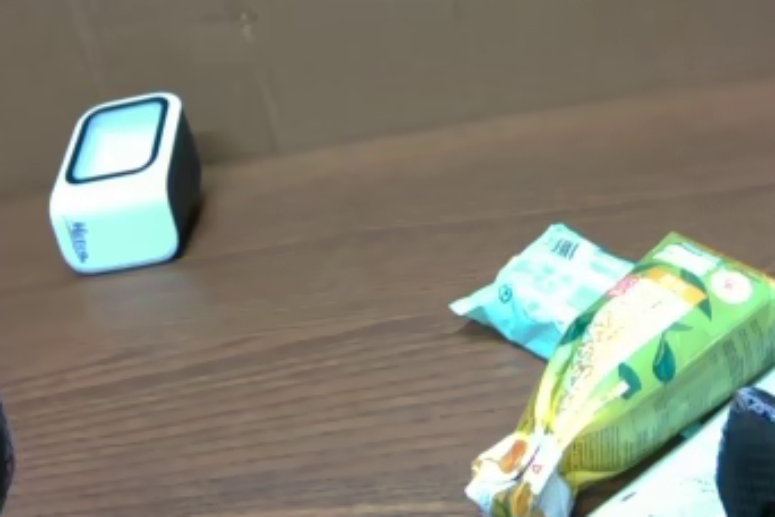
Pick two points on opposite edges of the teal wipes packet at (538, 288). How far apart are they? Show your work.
Real span ≈ 7.0 cm
Opposite edges: (498, 332), (586, 239)
Span in pixels = √((586 − 498)² + (332 − 239)²) = 128 px
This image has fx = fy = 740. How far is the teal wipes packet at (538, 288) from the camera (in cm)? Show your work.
Depth = focal length × real span / span in pixels = 740 × 7.0 / 128 = 40.5 cm
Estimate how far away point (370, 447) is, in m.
0.34
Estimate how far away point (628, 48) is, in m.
0.60
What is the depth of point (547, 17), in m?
0.60
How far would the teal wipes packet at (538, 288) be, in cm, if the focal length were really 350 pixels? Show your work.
Depth = focal length × real span / span in pixels = 350 × 7.0 / 128 = 19.1 cm
